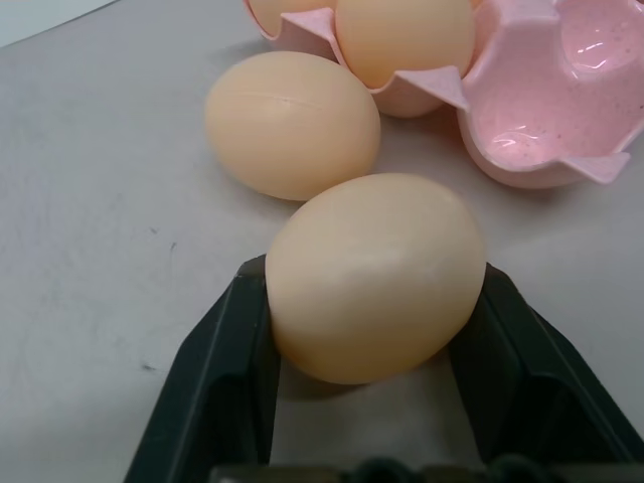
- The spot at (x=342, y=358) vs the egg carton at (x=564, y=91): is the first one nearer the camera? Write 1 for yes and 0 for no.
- 1
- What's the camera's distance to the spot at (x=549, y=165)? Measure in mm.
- 84 millimeters.
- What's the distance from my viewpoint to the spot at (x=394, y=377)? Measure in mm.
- 86 millimeters.
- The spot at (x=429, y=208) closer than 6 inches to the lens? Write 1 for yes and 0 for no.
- 1
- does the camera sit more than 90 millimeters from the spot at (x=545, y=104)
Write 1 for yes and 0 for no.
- 1
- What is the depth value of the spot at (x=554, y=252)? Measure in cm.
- 10.1 centimeters.
